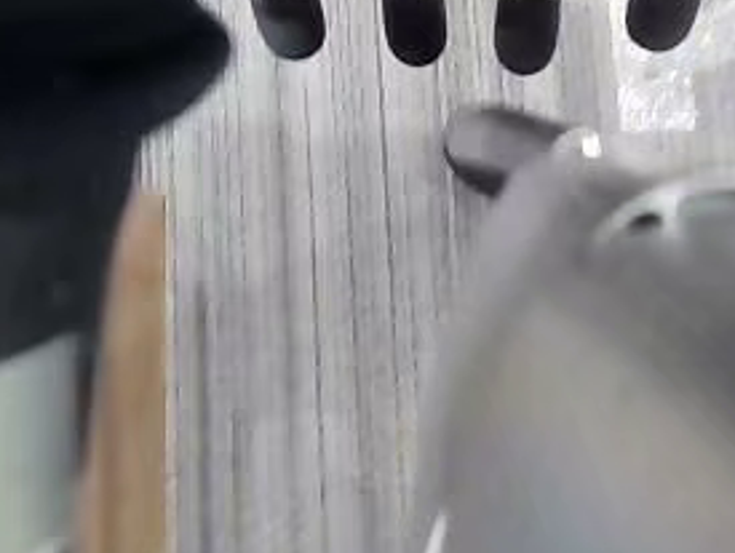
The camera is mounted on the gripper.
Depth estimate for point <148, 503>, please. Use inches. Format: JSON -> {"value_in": 23.8}
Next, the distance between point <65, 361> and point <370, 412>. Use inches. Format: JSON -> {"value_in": 23.5}
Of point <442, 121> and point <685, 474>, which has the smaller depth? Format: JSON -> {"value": "point <685, 474>"}
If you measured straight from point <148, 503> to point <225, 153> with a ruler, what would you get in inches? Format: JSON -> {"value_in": 10.8}
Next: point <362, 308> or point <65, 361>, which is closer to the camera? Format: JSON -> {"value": "point <65, 361>"}
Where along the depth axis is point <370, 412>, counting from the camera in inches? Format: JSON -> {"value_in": 26.1}
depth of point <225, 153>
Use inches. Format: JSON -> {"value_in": 27.7}
